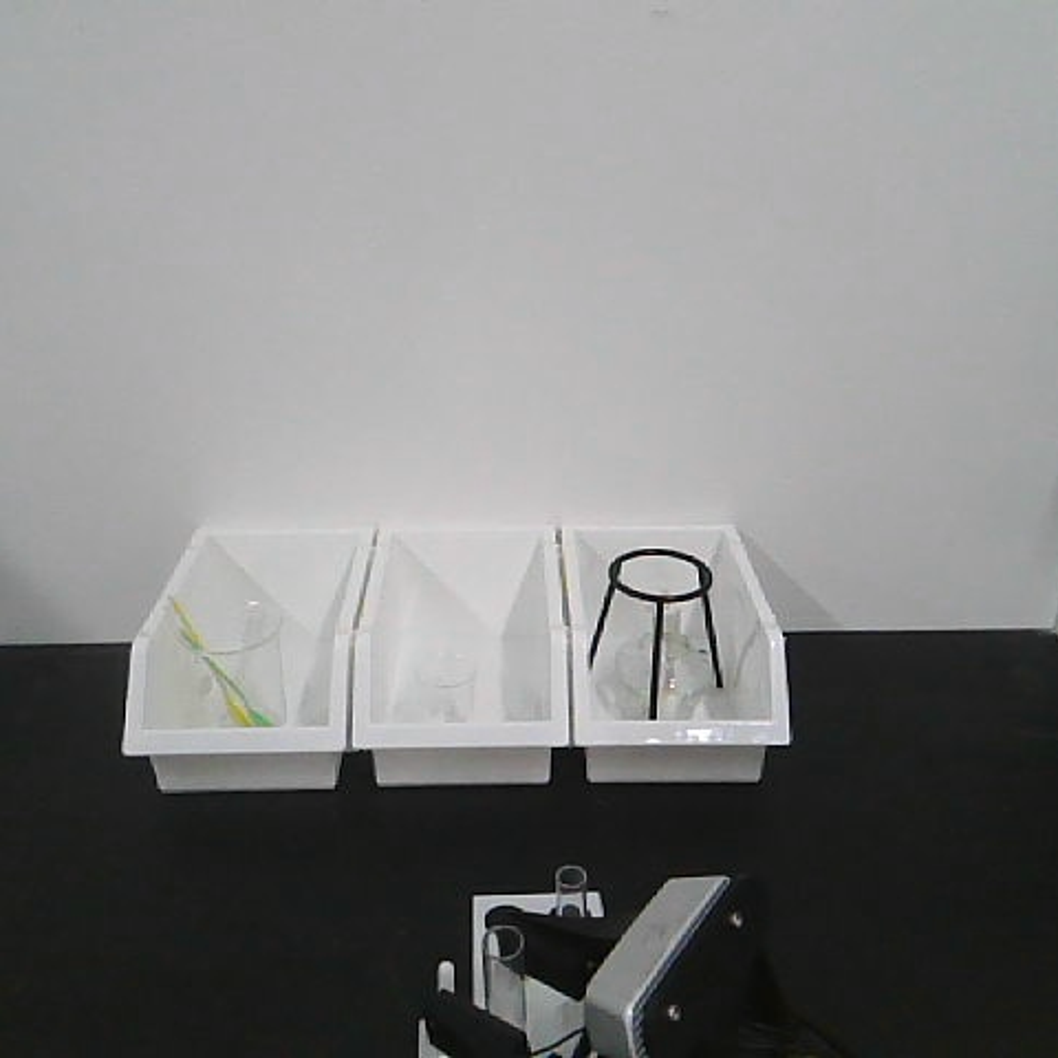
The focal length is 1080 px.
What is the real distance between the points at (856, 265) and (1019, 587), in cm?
35.3
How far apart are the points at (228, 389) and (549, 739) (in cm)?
39.4
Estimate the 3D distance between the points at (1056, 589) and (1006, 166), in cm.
38.6
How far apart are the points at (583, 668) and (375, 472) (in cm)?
27.3
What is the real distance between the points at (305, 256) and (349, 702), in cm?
35.1
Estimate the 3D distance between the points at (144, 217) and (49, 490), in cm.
25.8
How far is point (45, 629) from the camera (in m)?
0.994
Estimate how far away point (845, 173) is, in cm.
84.2
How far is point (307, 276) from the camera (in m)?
0.863
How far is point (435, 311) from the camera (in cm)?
87.7
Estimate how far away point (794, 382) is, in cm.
90.6
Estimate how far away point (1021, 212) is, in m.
0.860
